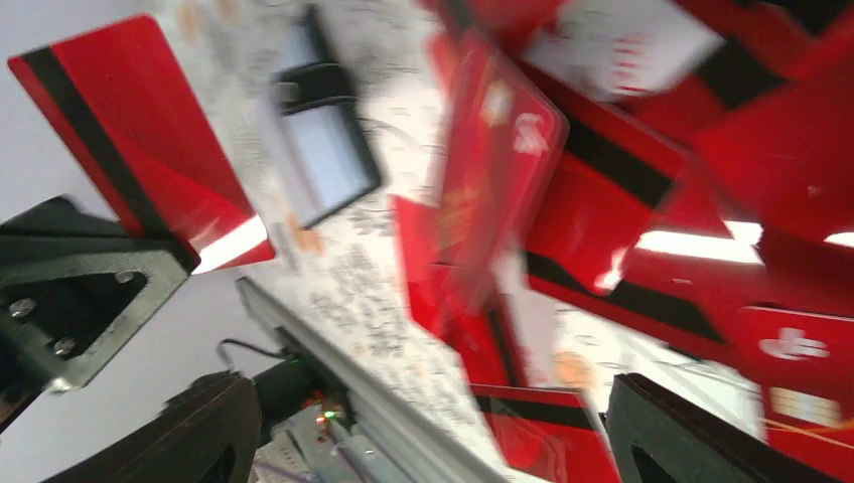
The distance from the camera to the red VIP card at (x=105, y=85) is 12.9 cm.
